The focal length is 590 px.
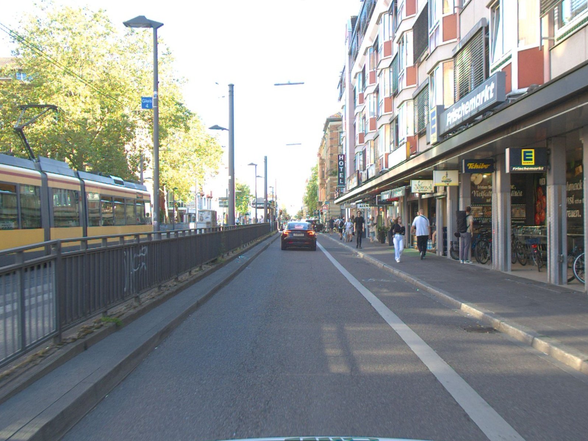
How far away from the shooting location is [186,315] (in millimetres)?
8915

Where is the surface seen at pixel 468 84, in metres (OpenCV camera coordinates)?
(5.34, -3.97, 18.12)

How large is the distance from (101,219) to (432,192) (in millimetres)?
13340

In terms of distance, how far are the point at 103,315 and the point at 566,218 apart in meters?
9.79

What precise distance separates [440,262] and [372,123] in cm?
2059

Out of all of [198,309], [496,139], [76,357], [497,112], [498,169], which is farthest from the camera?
[498,169]

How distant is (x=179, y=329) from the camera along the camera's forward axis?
8.10 meters

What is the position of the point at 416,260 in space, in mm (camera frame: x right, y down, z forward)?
(4717, 1470, 22819)

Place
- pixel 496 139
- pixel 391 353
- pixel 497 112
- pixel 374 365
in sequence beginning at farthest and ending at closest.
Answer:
pixel 497 112, pixel 496 139, pixel 391 353, pixel 374 365

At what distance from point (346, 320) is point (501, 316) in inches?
97.4

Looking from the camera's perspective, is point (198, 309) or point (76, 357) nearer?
point (76, 357)

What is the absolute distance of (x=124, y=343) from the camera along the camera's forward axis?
264 inches

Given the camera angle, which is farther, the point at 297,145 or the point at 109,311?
the point at 297,145

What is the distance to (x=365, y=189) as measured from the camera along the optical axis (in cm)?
3750

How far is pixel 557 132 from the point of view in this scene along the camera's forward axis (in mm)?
12404

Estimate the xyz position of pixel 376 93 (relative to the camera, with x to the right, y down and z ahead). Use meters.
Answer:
(5.38, -7.86, 38.53)

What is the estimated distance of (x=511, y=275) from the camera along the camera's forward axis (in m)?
15.5

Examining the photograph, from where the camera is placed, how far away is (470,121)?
47.8 ft

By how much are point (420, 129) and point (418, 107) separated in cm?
100

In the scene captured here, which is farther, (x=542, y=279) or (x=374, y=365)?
(x=542, y=279)

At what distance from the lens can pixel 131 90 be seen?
5145 cm

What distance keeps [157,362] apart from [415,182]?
69.8 ft

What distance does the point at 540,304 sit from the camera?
34.5 feet
